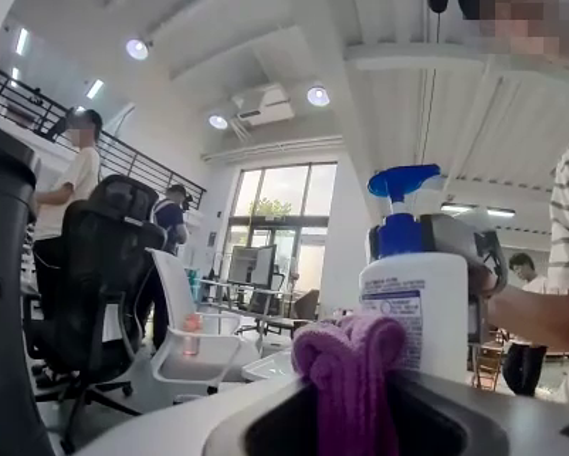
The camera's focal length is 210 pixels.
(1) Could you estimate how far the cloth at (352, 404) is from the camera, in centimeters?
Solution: 6.4
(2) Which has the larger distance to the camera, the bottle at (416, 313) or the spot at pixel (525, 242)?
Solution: spot at pixel (525, 242)
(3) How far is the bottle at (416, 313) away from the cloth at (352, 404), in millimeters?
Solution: 53
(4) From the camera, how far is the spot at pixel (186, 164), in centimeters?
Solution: 625.1
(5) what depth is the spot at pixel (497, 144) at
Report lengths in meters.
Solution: 1.600
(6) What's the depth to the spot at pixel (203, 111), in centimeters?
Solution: 596.3
